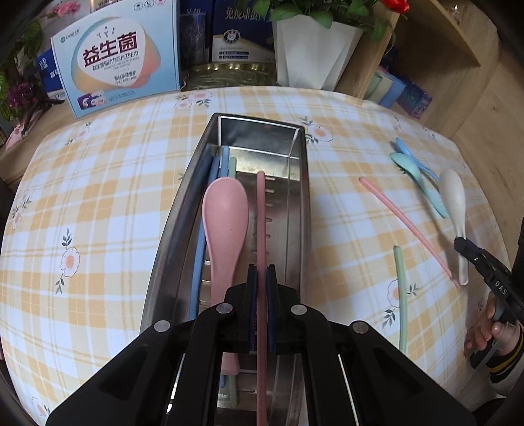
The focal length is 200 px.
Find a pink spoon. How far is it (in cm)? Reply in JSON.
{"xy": [224, 223], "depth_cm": 15.1}
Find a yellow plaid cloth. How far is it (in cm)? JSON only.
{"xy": [98, 197], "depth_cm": 16.6}
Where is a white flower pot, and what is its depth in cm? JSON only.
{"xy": [311, 49], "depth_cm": 24.5}
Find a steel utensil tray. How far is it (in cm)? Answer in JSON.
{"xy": [296, 203], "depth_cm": 15.9}
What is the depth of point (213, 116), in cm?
18.4
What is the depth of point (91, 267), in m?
0.131
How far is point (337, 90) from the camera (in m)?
0.364
